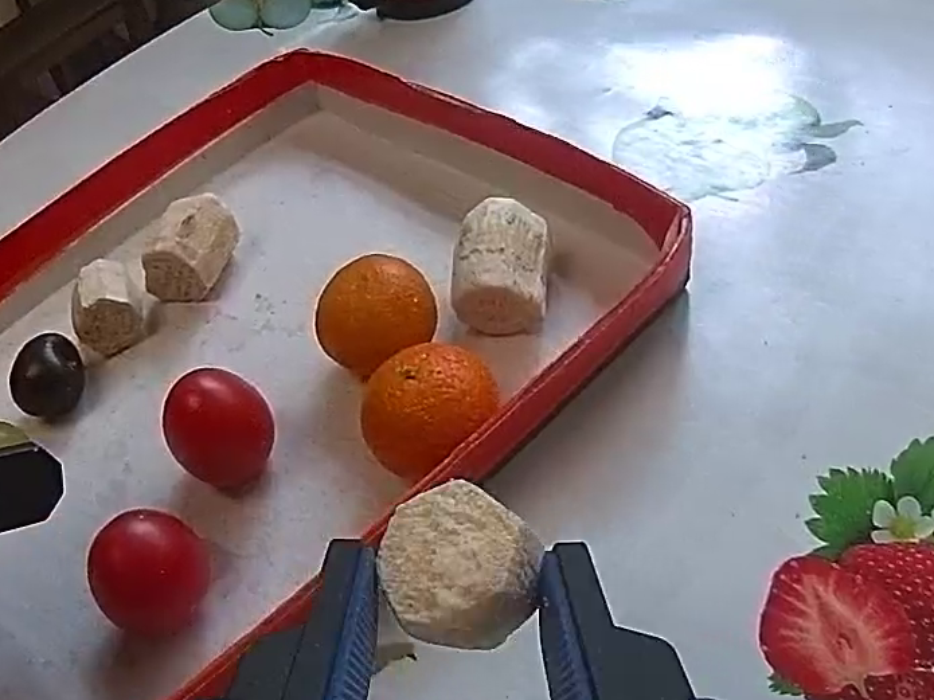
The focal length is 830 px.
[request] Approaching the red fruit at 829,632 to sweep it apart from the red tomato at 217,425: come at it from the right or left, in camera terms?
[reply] left
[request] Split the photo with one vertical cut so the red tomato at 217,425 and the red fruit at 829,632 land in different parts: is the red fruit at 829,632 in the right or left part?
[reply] right
